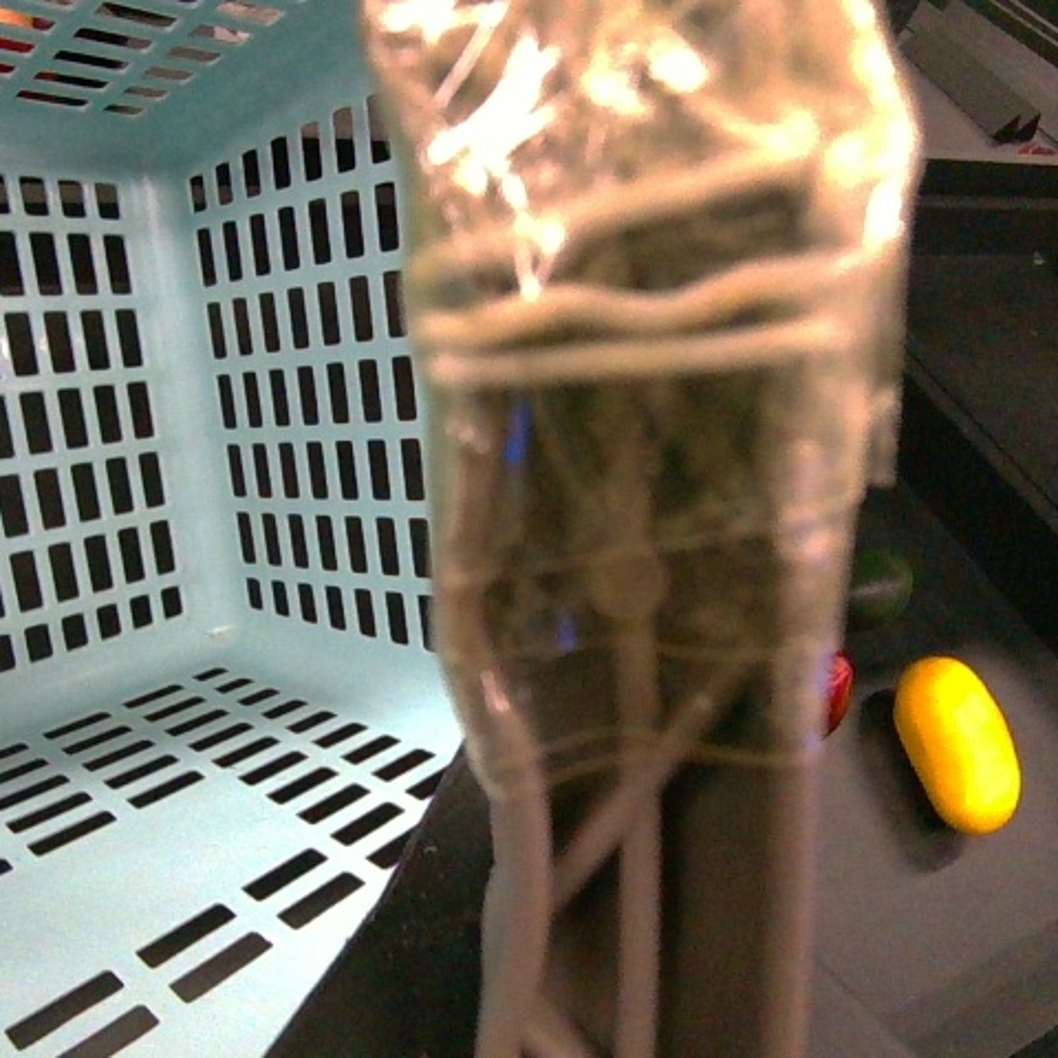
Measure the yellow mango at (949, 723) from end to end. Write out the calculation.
True size: about 12.5 cm
Endpoints: (918, 662), (1000, 825)
Size in the image = sqrt((1000 - 918)^2 + (825 - 662)^2) = 182 px
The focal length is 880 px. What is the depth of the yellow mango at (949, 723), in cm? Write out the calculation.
Depth = focal length * true size / size in the image = 880 * 12.5 / 182 = 60.4 cm
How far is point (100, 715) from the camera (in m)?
0.335
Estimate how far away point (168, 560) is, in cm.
36.7
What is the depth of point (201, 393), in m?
0.358
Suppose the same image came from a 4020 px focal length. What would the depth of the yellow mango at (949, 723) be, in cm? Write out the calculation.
Depth = focal length * true size / size in the image = 4020 * 12.5 / 182 = 276.1 cm
